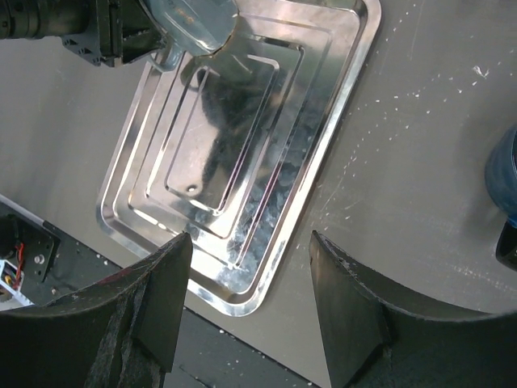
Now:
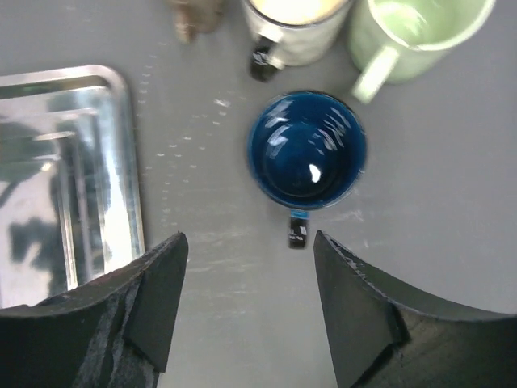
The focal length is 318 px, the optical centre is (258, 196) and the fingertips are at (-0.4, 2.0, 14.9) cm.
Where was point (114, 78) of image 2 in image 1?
[372, 5]
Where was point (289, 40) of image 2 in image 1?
out of view
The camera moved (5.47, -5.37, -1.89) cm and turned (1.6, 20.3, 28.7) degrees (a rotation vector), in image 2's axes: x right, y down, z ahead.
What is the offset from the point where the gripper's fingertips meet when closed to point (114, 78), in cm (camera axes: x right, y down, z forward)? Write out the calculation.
In image 1: (372, 5)
Lens distortion: small
Without the rotation = (372, 5) rotated by (-1.6, -20.3, -28.7) degrees = (159, 15)
Disparity in y = 15 - 78 = -63 px
Pixels from centre = 15 - 196 = -181 px
Depth = (focal length × move down - pixels from centre × move ahead) / disparity = (318 × (-5.37) - (-181) × (-1.89)) / (-63) = (-1707.66 - 342.09) / (-63) = -2049.75 / (-63) = 32.5 cm
Right of the camera ≈ -14.9 cm
Down from the camera ≈ -12.2 cm
Offset = (right, down, depth) - fingertips = (-14.9, -12.2, 32.5) - (-0.4, 2.0, 14.9) = (-14.5, -14.2, 17.6) cm
Between the fingers? no
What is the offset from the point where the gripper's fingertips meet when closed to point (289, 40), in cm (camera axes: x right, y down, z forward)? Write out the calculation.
In image 1: out of view, so can't triangulate
Depth by eye ≈ 24.9 cm
Right of the camera = (x - centre x) × depth / focal length = (289 - 258) × 24.9 / 318 = 2.4 cm
Down from the camera = (y - centre y) × depth / focal length = (40 - 196) × 24.9 / 318 = -12.2 cm
Offset = (right, down, depth) - fingertips = (2.4, -12.2, 24.9) - (-0.4, 2.0, 14.9) = (2.8, -14.2, 10.0) cm
Between the fingers? no
